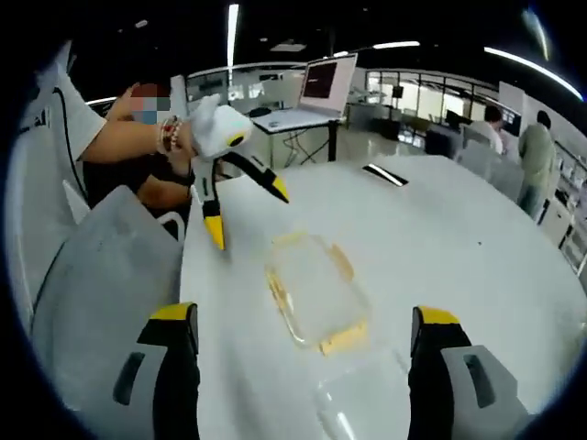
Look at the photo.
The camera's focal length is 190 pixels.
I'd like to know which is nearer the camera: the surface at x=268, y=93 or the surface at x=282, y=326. the surface at x=282, y=326
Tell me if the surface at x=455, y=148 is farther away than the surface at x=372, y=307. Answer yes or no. yes
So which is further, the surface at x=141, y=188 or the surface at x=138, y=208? the surface at x=141, y=188
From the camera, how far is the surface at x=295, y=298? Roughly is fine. 246 mm
